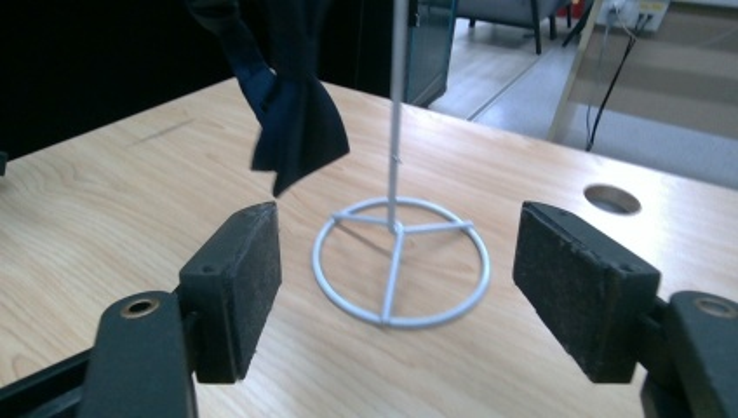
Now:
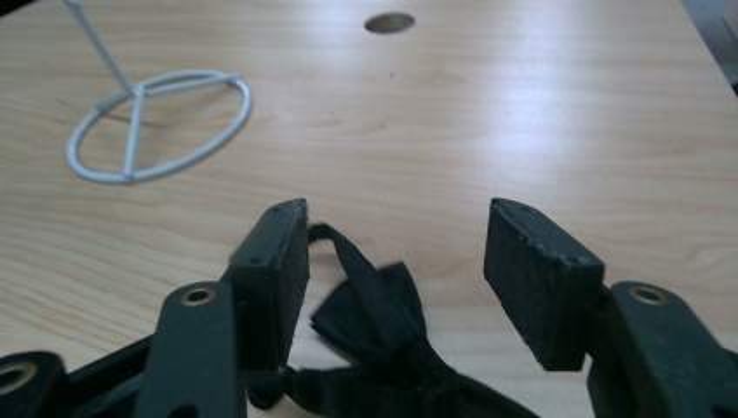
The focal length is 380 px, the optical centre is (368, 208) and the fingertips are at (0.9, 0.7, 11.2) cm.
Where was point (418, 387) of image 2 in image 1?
out of view
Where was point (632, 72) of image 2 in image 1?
out of view
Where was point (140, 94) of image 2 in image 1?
[400, 233]
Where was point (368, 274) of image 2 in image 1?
out of view
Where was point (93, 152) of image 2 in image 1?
[334, 269]
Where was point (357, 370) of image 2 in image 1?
out of view
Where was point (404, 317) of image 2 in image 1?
out of view
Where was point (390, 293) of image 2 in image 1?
out of view
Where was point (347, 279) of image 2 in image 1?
out of view
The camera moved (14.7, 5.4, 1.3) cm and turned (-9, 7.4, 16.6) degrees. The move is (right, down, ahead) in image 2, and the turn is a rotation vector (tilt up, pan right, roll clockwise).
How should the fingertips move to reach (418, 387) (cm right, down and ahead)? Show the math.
Same point in image 1: out of view, so can't triangulate
Depth ≈ 12.7 cm
Right of the camera = (x - centre x) · depth / focal length = (418 - 368) · 12.7 / 380 = 1.7 cm
Down from the camera = (y - centre y) · depth / focal length = (387 - 208) · 12.7 / 380 = 6.0 cm
Offset = (right, down, depth) - fingertips = (1.7, 6.0, 12.7) - (0.9, 0.7, 11.2) = (0.8, 5.3, 1.5) cm
Between the fingers? no
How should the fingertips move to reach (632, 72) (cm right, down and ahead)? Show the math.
Same point in image 1: out of view, so can't triangulate
Depth ≈ 26.6 cm
Right of the camera ≈ 18.7 cm
Down from the camera ≈ -9.7 cm
Offset = (right, down, depth) - fingertips = (18.7, -9.7, 26.6) - (0.9, 0.7, 11.2) = (17.8, -10.4, 15.4) cm
Between the fingers? no
